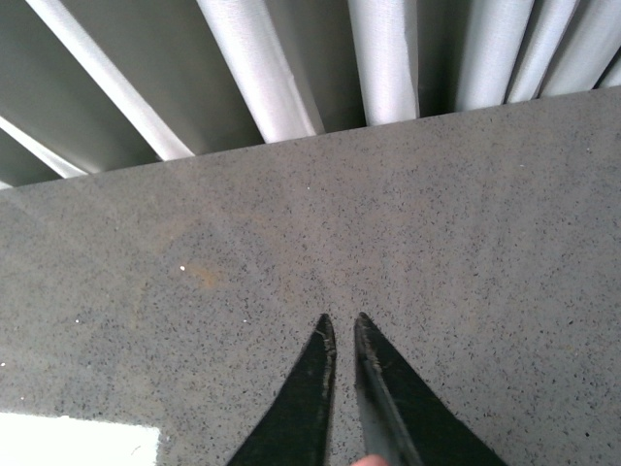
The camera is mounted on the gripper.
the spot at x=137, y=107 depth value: 40 cm.
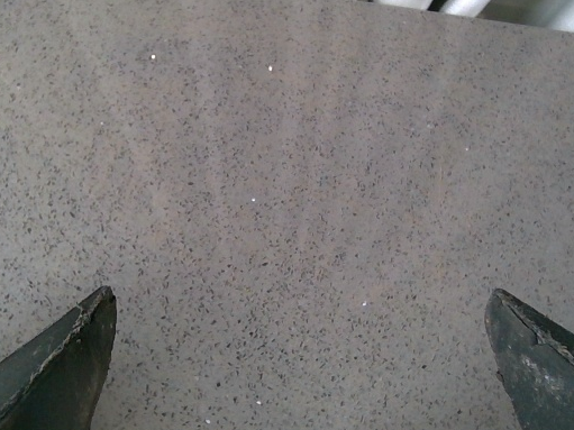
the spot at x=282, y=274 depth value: 28 cm.
